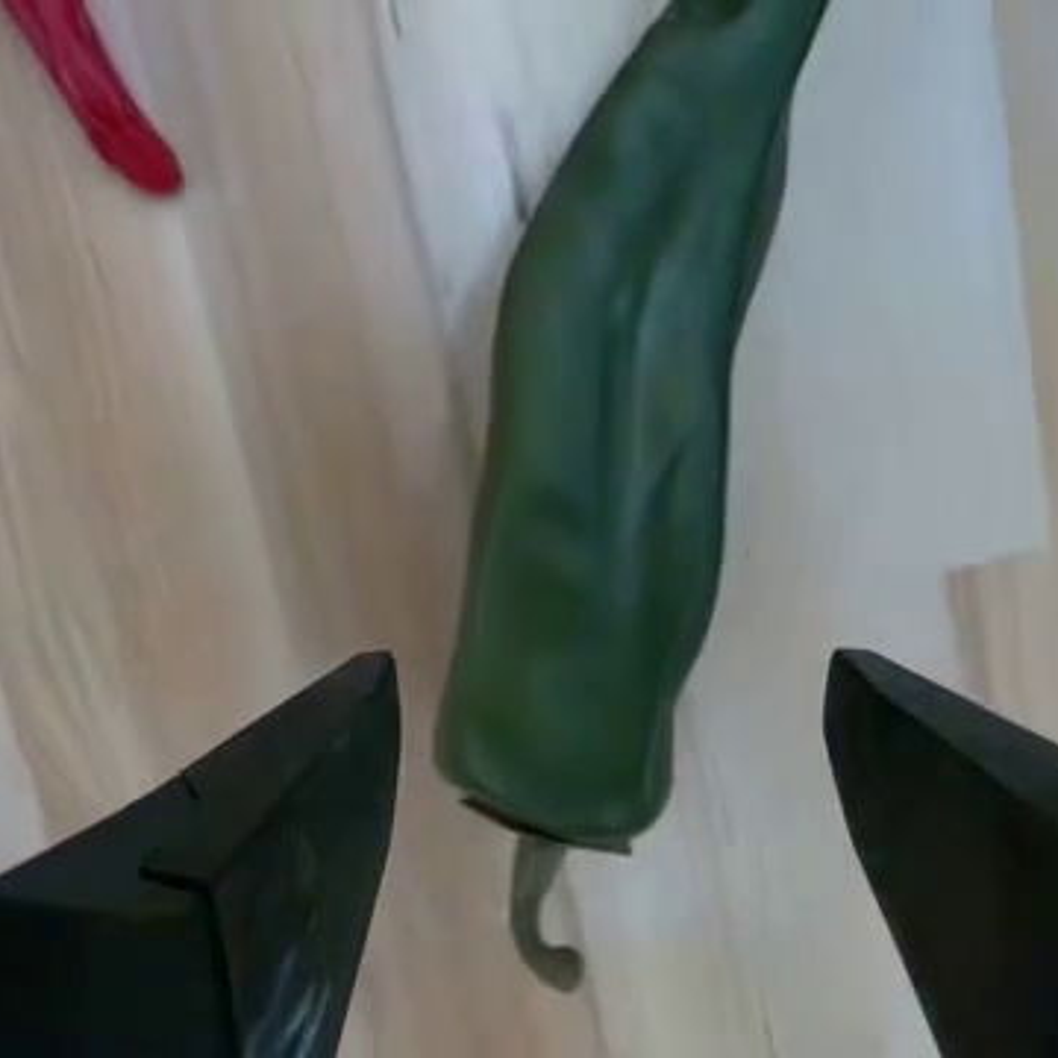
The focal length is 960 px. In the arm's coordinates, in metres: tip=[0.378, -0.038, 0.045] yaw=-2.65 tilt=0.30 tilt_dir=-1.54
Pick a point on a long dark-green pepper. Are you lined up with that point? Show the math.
Long dark-green pepper: pixel (621, 504)
Going straight down, the gripper lands at: (593, 668)
Gap right in the image ~ 0.004 m
Gap up in the image ~ 0.022 m
Image right, in the arm's axes = (cos(yaw), sin(yaw)) = (cos(-2.65), sin(-2.65)) = (-0.882, -0.472)
Image up, in the arm's axes = (-sin(yaw), cos(yaw)) = (0.472, -0.882)
Move = gap right * image right + gap up * image up = 0.004 * (-0.882, -0.472) + 0.022 * (0.472, -0.882) = (0.007, -0.021) m
New position = tip + move = (0.378, -0.038) + (0.007, -0.021) = (0.385, -0.059) m
Length of the move = sqrt(0.007**2 + (-0.021)**2) = 0.022 m
Lined up (within 0.02 m)? 0.022 >= 0.02, so no
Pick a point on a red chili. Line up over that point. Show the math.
Red chili: pixel (92, 86)
Going straight down, the gripper lands at: (593, 668)
Gap right in the image ~ -0.067 m
Gap up in the image ~ 0.079 m
Image right, in the arm's axes = (cos(yaw), sin(yaw)) = (cos(-2.65), sin(-2.65)) = (-0.882, -0.472)
Image up, in the arm's axes = (-sin(yaw), cos(yaw)) = (0.472, -0.882)
Move = gap right * image right + gap up * image up = -0.067 * (-0.882, -0.472) + 0.079 * (0.472, -0.882) = (0.096, -0.038) m
New position = tip + move = (0.378, -0.038) + (0.096, -0.038) = (0.474, -0.076) m
Length of the move = sqrt(0.096**2 + (-0.038)**2) = 0.103 m
Lined up already (within 0.02 m)? 0.103 >= 0.02, so no
